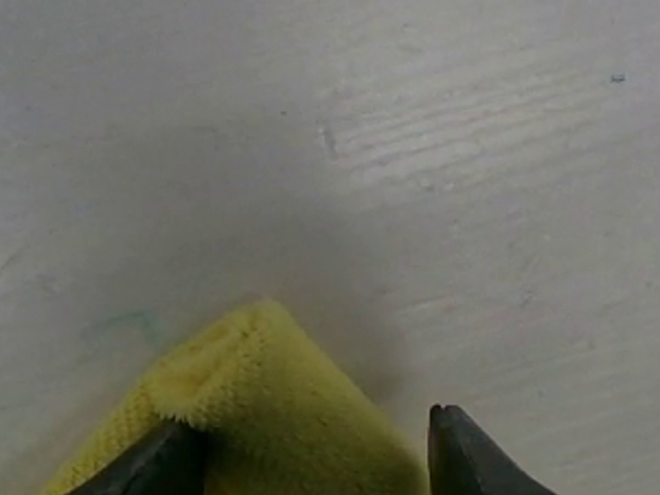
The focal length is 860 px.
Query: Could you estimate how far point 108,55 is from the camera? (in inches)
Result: 5.2 inches.
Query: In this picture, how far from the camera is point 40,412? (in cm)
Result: 14.9 centimeters.
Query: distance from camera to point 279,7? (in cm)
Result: 13.4 centimeters.
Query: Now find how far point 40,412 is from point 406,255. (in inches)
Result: 2.7 inches.
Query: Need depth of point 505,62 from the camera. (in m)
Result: 0.145 meters.
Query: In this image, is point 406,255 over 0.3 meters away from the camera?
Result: No.
